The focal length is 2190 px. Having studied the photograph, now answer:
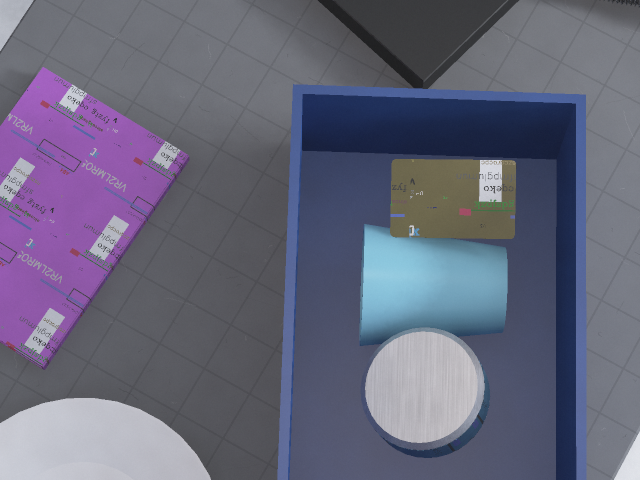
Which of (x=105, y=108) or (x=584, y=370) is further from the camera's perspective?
(x=105, y=108)

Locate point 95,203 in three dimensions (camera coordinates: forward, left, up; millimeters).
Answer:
(1586, 162, 26)

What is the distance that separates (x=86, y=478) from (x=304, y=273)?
8.41 inches

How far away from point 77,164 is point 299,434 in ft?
0.84

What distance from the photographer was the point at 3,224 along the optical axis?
158.0cm

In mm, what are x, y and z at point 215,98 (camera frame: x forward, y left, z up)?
(1621, 77, 105)

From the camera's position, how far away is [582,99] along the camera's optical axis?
4.907ft

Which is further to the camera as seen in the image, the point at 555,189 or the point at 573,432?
the point at 555,189

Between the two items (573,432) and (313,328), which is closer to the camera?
(573,432)

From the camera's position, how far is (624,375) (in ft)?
5.13

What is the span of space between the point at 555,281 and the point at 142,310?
29.8cm

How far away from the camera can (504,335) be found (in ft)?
5.14

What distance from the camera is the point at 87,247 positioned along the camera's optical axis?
1576 mm

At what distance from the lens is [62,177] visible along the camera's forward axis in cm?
159.1

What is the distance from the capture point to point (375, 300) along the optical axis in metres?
1.49

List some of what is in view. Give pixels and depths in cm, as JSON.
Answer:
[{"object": "card", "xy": [453, 198], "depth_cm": 150.4}, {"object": "cup", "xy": [430, 286], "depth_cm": 149.6}]

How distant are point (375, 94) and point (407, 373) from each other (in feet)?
0.63

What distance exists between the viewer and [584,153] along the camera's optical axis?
148.4 centimetres
